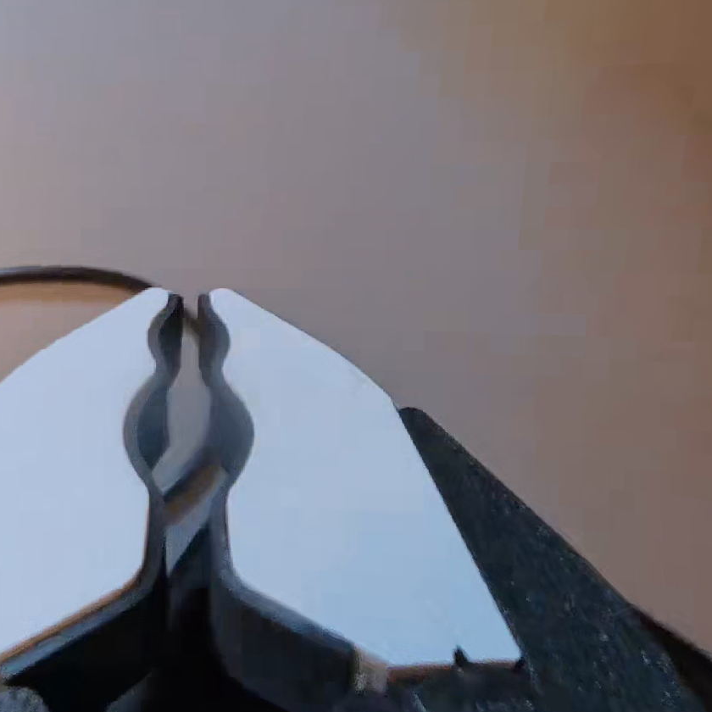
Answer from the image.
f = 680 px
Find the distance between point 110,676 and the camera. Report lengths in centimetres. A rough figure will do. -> ~7 cm
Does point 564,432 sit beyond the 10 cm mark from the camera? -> Yes
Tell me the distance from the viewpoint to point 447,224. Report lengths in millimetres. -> ~199 mm
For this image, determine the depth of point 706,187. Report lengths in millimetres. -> ~229 mm
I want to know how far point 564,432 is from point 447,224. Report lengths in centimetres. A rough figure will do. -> ~7 cm
